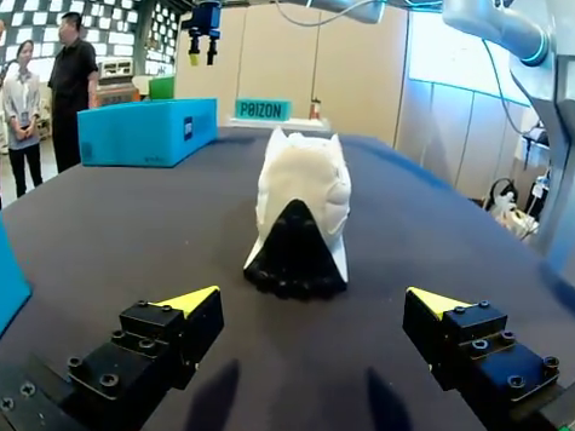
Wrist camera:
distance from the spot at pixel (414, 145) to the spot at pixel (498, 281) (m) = 2.27
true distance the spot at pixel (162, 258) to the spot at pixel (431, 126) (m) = 2.48
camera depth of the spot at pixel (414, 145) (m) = 2.14
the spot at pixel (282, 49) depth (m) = 2.07
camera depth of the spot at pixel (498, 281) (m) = 0.21
